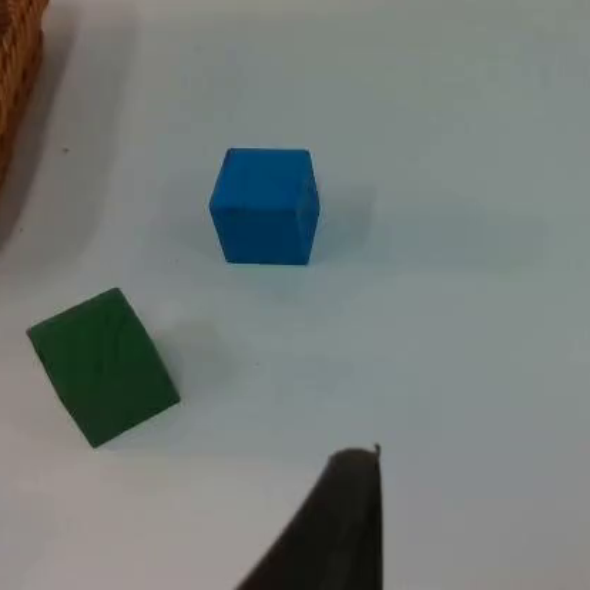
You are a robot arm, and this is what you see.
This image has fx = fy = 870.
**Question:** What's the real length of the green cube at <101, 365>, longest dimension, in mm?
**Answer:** Looks like 68 mm.

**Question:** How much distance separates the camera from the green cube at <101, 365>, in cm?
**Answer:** Maybe 42.0 cm.

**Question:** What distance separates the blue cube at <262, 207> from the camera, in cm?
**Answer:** It's roughly 48.2 cm from the lens.

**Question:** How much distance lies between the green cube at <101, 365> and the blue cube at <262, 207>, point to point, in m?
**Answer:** The distance is about 0.122 m.

